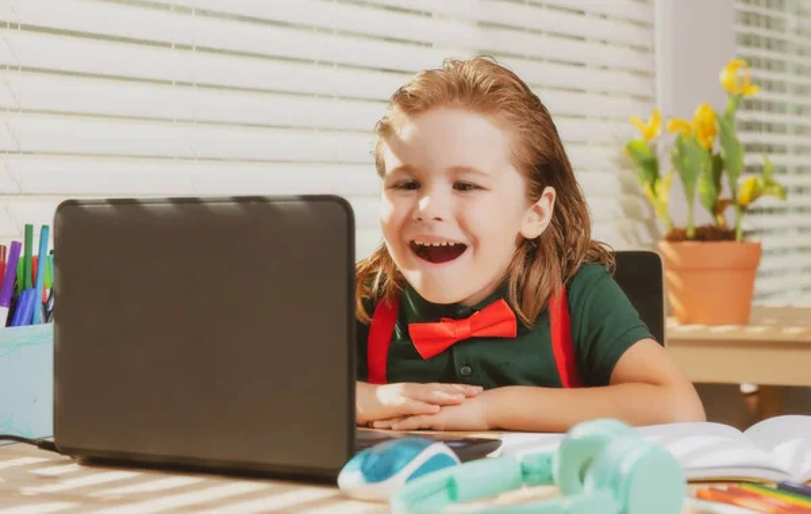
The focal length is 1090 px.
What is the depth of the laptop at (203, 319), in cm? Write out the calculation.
Edge pixels: (53, 336), (355, 336)
Actual span parallel to the image plane ~ 22.5 cm
Span in the image = 355 - 53 = 302 px
Distance from the camera = focal length * actual span / span in the image = 1090 * 22.5 / 302 = 81.2 cm
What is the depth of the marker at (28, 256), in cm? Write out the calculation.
Edge pixels: (28, 223), (28, 288)
Actual span parallel to the image plane ~ 6.7 cm
Span in the image = 288 - 223 = 65 px
Distance from the camera = focal length * actual span / span in the image = 1090 * 6.7 / 65 = 112.4 cm
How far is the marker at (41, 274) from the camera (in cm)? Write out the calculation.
Edge pixels: (45, 225), (37, 324)
Actual span parallel to the image plane ~ 10.3 cm
Span in the image = sqrt((45 - 37)**2 + (324 - 225)**2) = 99 px
Distance from the camera = focal length * actual span / span in the image = 1090 * 10.3 / 99 = 113.4 cm
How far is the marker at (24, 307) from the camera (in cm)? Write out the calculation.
Edge pixels: (29, 287), (19, 326)
Actual span parallel to the image plane ~ 4.0 cm
Span in the image = sqrt((29 - 19)**2 + (326 - 287)**2) = 40 px
Distance from the camera = focal length * actual span / span in the image = 1090 * 4.0 / 40 = 109.0 cm
